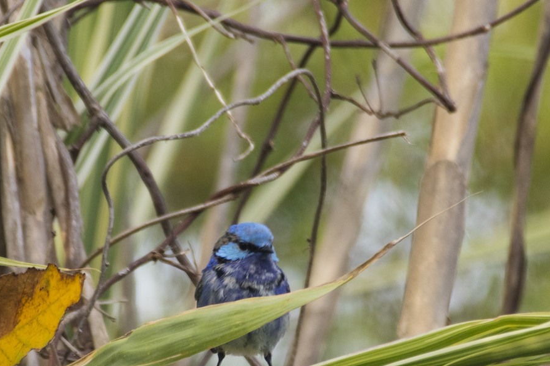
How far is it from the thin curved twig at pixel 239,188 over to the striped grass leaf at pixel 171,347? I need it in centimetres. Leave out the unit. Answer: 13.3
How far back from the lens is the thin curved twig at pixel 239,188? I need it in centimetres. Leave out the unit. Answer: 63.1
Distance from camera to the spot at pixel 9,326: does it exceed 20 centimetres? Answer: yes
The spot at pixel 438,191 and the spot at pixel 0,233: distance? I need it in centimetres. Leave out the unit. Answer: 27.5
